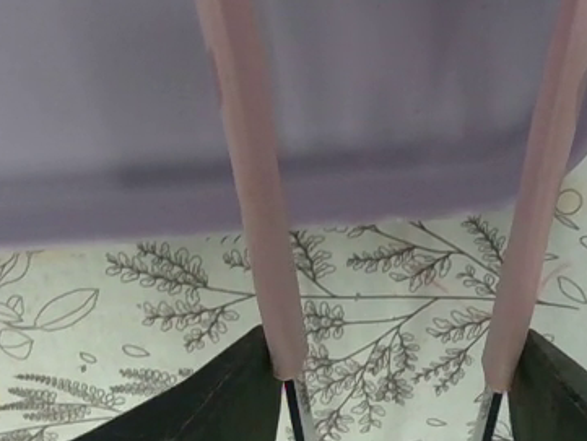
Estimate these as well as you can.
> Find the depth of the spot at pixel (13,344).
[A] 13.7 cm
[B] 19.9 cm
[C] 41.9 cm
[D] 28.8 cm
B
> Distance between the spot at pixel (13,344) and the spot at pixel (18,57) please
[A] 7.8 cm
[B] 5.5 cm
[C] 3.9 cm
A
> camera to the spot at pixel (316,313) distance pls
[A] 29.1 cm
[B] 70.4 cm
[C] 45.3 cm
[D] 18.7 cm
D
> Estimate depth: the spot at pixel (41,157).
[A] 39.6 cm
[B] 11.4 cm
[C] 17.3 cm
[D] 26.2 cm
C
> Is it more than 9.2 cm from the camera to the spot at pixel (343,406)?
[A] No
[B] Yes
B
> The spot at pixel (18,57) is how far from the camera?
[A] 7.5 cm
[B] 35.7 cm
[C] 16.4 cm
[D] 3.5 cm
C
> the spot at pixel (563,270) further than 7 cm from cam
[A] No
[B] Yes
B
